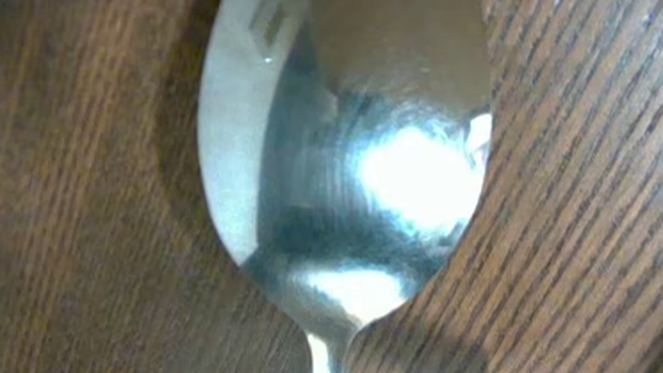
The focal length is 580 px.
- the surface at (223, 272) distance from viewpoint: 10.2 cm
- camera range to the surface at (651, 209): 9.3 cm
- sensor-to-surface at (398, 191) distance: 8.7 cm
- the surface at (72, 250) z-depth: 10.3 cm
